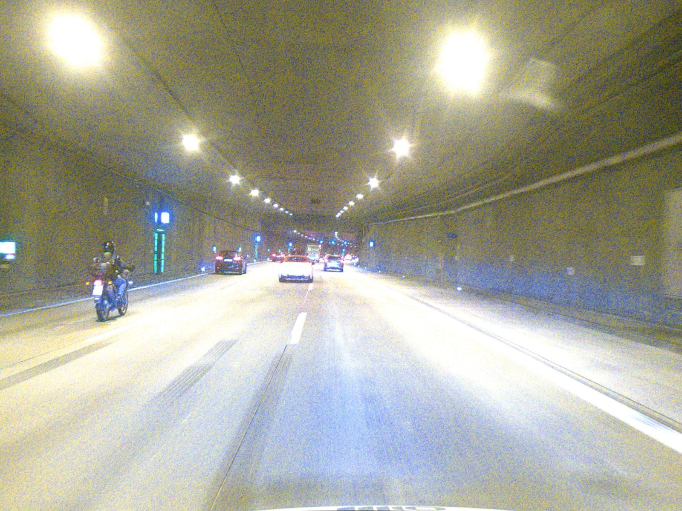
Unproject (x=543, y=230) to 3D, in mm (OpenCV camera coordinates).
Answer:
(6431, -766, 21753)

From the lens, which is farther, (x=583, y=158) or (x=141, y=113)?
(x=141, y=113)

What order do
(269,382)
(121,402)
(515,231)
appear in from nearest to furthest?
(121,402) < (269,382) < (515,231)

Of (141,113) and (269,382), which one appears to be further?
(141,113)

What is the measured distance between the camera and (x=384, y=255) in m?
73.4

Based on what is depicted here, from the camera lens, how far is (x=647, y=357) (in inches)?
423

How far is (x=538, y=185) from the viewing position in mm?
21095

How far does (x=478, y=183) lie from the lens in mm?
31160

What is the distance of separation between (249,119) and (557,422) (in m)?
15.9

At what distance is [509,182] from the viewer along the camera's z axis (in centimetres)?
2401

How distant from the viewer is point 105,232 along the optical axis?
29193mm

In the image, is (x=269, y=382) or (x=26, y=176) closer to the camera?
(x=269, y=382)

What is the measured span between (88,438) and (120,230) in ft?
88.3

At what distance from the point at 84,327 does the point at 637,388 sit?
10.4m

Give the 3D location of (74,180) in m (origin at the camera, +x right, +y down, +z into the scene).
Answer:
(-9.76, -2.62, 25.44)

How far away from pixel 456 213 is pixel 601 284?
17.1 m

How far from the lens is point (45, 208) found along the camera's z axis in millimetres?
22845

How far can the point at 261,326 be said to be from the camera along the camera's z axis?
1503 cm

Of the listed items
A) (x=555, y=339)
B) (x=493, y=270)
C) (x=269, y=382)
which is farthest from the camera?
(x=493, y=270)

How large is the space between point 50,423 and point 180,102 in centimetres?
1420

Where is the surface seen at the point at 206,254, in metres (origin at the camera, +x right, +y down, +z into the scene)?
(-10.90, -0.07, 55.92)

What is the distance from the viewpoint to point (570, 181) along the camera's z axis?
19.5 meters

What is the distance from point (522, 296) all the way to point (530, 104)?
7468 millimetres
